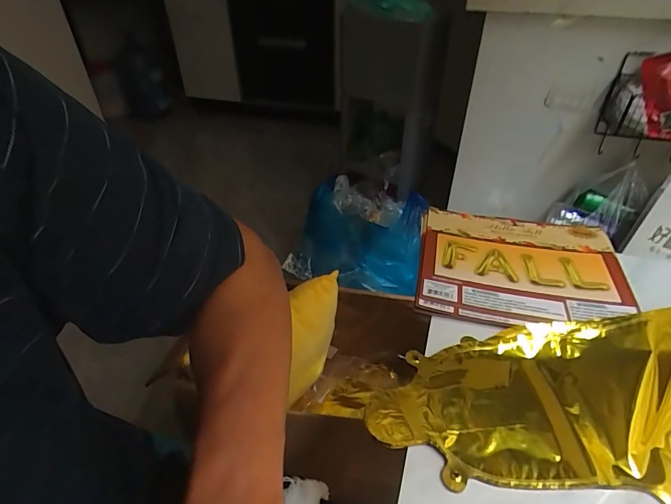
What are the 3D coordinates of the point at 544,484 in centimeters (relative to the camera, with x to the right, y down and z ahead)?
(13.4, 14.9, 26.0)

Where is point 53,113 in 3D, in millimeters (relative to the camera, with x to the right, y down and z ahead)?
(-143, -70, 206)

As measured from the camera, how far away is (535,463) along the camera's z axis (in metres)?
0.269

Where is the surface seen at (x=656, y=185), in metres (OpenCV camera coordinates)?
(0.643, -0.132, 0.816)

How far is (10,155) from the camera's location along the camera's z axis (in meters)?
0.185

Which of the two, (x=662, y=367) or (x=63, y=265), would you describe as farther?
(x=662, y=367)

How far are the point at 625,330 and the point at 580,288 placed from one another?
0.057m

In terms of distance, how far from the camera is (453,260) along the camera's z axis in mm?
418

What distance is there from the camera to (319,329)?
31.06 inches

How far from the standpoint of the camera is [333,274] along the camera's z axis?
81.9cm

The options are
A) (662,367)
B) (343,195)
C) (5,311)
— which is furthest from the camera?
(343,195)

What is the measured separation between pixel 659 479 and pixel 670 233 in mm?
645

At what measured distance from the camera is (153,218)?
10.53 inches

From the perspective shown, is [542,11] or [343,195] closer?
[542,11]

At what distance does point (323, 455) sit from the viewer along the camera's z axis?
603mm

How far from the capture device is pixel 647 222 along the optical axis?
2.463 feet

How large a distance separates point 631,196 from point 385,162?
68.9 cm

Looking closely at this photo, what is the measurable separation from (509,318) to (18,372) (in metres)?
0.358

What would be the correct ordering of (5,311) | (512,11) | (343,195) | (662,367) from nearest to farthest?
(5,311)
(662,367)
(512,11)
(343,195)

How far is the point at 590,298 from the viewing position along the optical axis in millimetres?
380

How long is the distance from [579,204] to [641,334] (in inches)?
24.76

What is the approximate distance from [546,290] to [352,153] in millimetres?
1077
